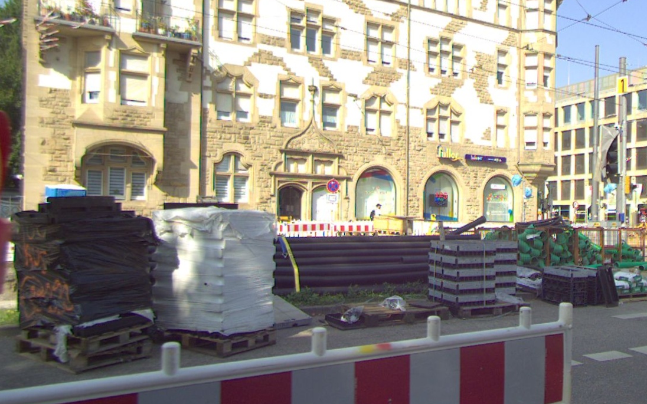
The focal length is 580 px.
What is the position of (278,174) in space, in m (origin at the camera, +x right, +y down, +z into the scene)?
(-2.12, -1.31, 29.00)

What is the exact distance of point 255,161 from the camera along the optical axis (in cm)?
2861

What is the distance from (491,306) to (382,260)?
1.75 meters

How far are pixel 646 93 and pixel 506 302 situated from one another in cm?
7692

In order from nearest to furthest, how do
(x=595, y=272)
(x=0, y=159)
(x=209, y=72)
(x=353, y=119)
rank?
(x=595, y=272), (x=209, y=72), (x=353, y=119), (x=0, y=159)

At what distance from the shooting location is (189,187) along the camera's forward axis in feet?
89.1

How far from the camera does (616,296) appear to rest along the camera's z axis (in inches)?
351

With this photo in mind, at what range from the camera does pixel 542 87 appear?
34.6 meters

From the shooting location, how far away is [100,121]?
24.8 meters

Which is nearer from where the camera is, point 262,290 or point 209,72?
point 262,290

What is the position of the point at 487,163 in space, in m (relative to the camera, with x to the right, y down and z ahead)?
(9.93, -2.22, 34.14)

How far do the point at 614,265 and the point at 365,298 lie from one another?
254 inches

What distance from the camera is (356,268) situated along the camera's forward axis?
27.6ft

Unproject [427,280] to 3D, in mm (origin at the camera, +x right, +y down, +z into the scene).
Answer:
(1490, 1079, 8169)

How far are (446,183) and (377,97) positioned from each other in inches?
259

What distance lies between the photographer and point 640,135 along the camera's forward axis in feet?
239

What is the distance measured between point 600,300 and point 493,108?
2772 centimetres

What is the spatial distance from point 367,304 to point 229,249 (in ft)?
7.02

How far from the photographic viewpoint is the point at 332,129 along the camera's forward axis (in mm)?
30200

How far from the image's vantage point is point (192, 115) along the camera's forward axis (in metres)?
27.2

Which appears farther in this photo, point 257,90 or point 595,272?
point 257,90

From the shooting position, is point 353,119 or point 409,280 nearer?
point 409,280

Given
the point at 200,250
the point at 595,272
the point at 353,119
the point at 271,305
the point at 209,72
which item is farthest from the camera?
the point at 353,119
